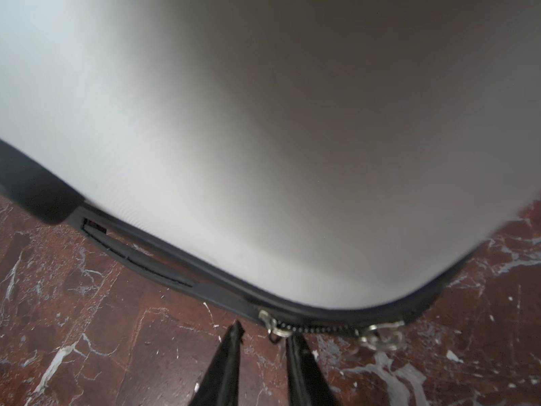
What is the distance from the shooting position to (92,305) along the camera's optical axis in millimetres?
217

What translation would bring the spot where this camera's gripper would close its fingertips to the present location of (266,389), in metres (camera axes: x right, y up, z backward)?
(0.003, -0.072, -0.066)

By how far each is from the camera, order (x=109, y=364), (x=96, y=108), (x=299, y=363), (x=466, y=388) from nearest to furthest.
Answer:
(x=96, y=108), (x=299, y=363), (x=466, y=388), (x=109, y=364)

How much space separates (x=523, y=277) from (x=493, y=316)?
35 millimetres

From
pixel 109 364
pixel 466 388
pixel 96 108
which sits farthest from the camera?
pixel 109 364

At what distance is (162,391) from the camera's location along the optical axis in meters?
0.171

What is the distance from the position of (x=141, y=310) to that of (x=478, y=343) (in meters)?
0.259

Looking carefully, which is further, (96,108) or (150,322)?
(150,322)

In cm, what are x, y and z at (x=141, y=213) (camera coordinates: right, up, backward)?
(-3.9, -0.3, -6.6)

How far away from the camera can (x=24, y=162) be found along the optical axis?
0.065 m

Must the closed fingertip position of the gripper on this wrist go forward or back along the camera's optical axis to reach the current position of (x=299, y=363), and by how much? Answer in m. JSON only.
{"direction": "back", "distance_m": 0.023}

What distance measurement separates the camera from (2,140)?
0.065m

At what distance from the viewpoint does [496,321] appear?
0.514 feet

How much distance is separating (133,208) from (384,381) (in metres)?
0.179

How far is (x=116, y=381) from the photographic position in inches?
7.10

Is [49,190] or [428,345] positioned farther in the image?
[428,345]

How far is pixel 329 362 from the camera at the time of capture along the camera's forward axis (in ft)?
0.529

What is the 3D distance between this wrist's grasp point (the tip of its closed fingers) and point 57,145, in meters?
0.090

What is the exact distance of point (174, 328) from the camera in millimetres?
192

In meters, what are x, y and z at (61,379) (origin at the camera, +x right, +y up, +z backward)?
(-0.182, -0.144, -0.189)

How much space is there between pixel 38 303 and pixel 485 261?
1.352ft

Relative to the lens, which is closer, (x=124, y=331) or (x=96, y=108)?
(x=96, y=108)

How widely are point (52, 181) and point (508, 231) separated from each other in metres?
0.274

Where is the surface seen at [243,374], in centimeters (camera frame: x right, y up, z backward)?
(-2.0, -11.8, -16.7)

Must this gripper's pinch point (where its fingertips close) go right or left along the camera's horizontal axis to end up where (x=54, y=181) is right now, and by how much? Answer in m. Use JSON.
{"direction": "left", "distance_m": 0.065}

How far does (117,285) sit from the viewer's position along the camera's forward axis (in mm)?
222

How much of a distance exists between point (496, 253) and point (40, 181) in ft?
0.867
